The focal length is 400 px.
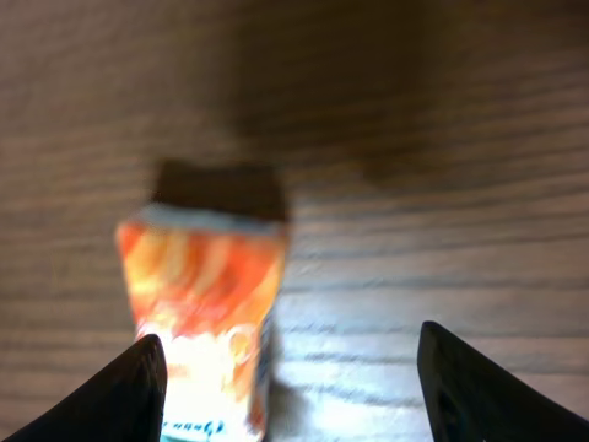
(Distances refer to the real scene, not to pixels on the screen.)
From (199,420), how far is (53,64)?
13.2 centimetres

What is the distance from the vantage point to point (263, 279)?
0.115 metres

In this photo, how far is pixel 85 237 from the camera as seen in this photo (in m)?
0.151

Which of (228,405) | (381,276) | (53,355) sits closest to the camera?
(228,405)

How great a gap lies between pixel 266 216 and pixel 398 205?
0.045m

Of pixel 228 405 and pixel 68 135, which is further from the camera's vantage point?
pixel 68 135

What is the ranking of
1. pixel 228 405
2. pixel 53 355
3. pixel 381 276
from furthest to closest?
pixel 53 355
pixel 381 276
pixel 228 405

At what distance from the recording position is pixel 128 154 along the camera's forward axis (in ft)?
0.468

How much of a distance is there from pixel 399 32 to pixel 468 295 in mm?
91

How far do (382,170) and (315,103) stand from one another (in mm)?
31

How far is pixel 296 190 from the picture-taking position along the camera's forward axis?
13.9cm

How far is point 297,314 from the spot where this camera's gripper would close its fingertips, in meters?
0.053

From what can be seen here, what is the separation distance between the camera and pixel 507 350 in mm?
142

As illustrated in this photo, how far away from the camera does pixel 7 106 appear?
0.143m

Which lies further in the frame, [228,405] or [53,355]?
[53,355]

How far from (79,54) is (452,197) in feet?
0.454

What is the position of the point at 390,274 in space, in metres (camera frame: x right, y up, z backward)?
(0.034, -0.019, -0.141)

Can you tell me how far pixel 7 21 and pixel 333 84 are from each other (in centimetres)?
11.8

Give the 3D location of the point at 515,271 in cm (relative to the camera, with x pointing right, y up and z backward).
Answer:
(7.5, -1.7, -13.7)

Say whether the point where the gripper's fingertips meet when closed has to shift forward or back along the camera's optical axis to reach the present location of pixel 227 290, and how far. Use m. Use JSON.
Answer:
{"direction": "forward", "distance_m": 0.019}

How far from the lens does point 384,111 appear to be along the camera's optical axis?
5.17 inches

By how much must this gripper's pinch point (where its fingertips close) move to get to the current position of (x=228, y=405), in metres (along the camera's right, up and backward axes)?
(-0.016, -0.021, -0.024)

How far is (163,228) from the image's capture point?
117 millimetres

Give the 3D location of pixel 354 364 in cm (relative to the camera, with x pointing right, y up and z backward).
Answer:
(2.2, -5.3, -14.9)

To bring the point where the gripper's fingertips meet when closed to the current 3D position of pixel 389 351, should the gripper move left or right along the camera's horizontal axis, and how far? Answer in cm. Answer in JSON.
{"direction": "right", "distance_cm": 3.8}

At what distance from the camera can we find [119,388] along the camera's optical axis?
0.070 meters
